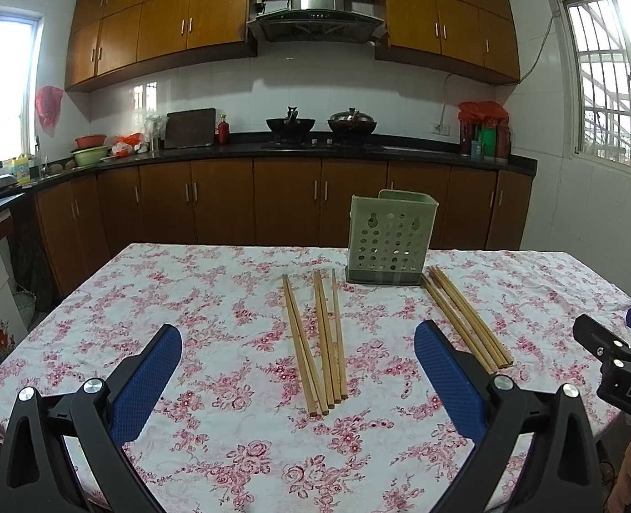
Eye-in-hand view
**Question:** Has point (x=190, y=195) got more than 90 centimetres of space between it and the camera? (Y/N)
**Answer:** Y

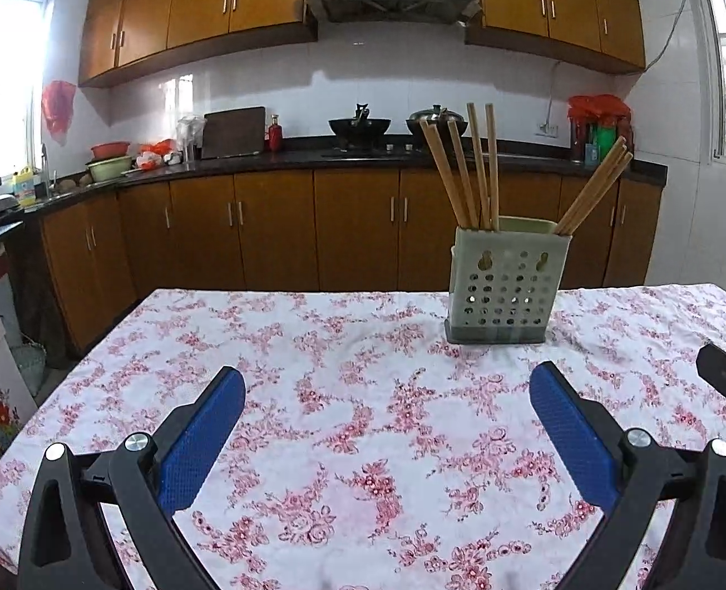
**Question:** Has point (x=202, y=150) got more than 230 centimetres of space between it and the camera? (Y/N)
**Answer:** N

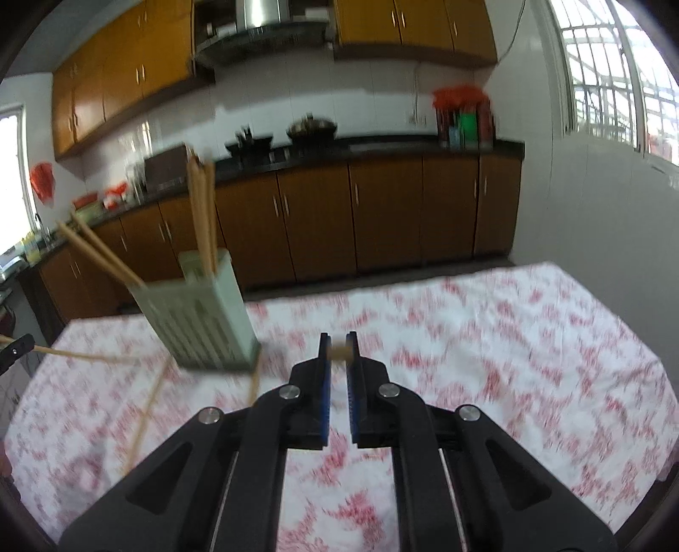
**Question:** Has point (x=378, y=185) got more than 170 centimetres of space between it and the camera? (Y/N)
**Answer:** N

